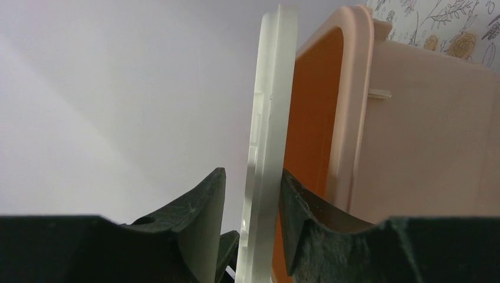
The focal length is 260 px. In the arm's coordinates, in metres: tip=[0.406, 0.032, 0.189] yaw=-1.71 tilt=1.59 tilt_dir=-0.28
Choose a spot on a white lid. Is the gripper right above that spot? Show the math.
White lid: pixel (280, 22)
Where the gripper would land: (470, 197)
Error right in the picture ~ 0.078 m (as if seen from straight overhead; perspective puts the point's pixel left of the landing spot)
Error up in the picture ~ 0.027 m
Picture right, in the arm's axes = (cos(yaw), sin(yaw)) = (cos(-1.71), sin(-1.71)) = (-0.139, -0.990)
Picture up, in the arm's axes = (-sin(yaw), cos(yaw)) = (0.990, -0.139)
Move = error right * picture right + error up * picture up = 0.078 * (-0.139, -0.990) + 0.027 * (0.990, -0.139) = (0.016, -0.081) m
Goal = tip + move = (0.406, 0.032) + (0.016, -0.081) = (0.422, -0.049) m
Distance to move = sqrt(0.016**2 + (-0.081)**2) = 0.083 m
Lined up (within 0.02 m)? 0.083 >= 0.02, so no
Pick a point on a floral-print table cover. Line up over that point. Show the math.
Floral-print table cover: pixel (450, 26)
Where the gripper would land: (470, 197)
Error right in the picture ~ 0.063 m (as if seen from straight overhead; perspective puts the point's pixel left of the landing spot)
Error up in the picture ~ 0.159 m
Picture right, in the arm's axes = (cos(yaw), sin(yaw)) = (cos(-1.71), sin(-1.71)) = (-0.139, -0.990)
Picture up, in the arm's axes = (-sin(yaw), cos(yaw)) = (0.990, -0.139)
Move = error right * picture right + error up * picture up = 0.063 * (-0.139, -0.990) + 0.159 * (0.990, -0.139) = (0.149, -0.084) m
Goal = tip + move = (0.406, 0.032) + (0.149, -0.084) = (0.555, -0.052) m
Distance to move = sqrt(0.149**2 + (-0.084)**2) = 0.171 m
Already lined up (within 0.02 m)? 0.171 >= 0.02, so no
